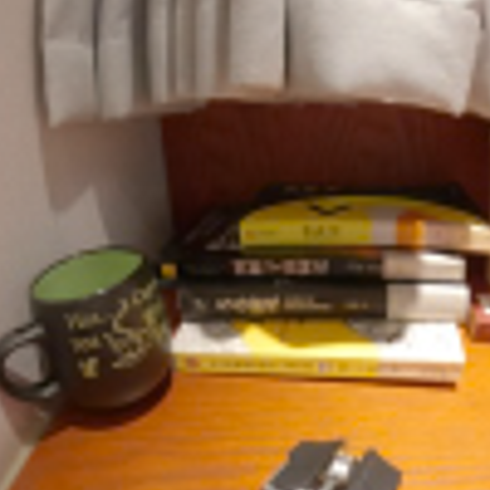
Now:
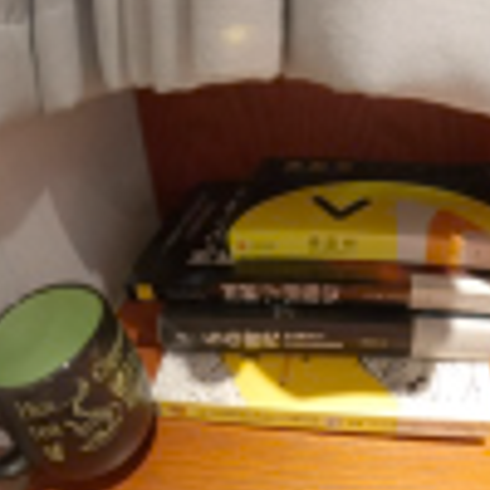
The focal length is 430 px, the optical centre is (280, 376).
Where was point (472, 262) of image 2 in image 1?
[434, 242]
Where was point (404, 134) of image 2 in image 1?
[381, 162]
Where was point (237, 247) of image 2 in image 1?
[245, 234]
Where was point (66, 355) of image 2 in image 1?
[110, 282]
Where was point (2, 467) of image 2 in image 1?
[35, 391]
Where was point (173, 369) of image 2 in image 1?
[190, 331]
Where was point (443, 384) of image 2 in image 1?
[416, 338]
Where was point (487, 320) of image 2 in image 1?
[449, 286]
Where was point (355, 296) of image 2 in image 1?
[340, 267]
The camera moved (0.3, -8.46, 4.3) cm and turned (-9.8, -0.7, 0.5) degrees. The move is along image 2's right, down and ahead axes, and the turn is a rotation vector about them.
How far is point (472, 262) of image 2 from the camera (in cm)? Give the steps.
In image 1: (434, 242)
Lens distortion: too large to triangulate
Depth by eye ~ 23.8 cm
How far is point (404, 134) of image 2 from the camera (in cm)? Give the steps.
In image 1: (381, 162)
Lens distortion: too large to triangulate
Depth by eye ~ 31.8 cm
